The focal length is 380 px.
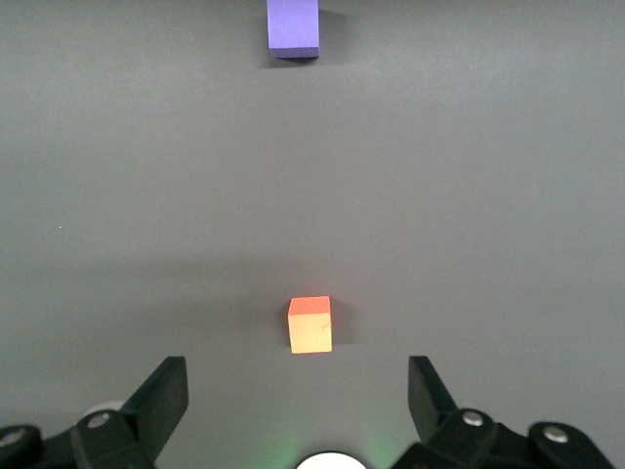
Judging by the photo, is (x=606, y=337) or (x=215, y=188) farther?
(x=606, y=337)

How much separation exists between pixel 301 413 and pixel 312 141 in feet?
1.52

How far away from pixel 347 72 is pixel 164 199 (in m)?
0.33

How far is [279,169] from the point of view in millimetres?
556

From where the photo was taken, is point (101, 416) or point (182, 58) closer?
point (101, 416)

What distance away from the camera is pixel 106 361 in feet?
2.12

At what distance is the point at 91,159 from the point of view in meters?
0.56

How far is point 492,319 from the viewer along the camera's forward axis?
0.60 metres

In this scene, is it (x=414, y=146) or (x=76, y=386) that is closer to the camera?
(x=414, y=146)

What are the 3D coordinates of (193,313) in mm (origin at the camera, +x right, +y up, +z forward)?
(-199, -127, 619)

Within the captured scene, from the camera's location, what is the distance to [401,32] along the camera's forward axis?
0.51 m

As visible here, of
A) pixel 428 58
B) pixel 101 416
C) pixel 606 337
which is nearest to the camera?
pixel 101 416

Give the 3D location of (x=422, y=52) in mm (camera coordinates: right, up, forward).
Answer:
(146, 250, 510)

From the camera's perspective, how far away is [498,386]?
635mm

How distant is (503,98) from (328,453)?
0.64m

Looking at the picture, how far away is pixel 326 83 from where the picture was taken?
0.53m

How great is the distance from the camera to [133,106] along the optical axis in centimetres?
54.0

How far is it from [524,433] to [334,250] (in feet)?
1.55

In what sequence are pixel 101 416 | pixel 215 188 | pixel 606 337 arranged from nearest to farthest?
1. pixel 101 416
2. pixel 215 188
3. pixel 606 337

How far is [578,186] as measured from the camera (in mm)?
548

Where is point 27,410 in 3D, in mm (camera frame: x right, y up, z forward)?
(-518, -315, 676)

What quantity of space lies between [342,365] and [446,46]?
0.51 metres

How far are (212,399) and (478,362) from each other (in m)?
0.46
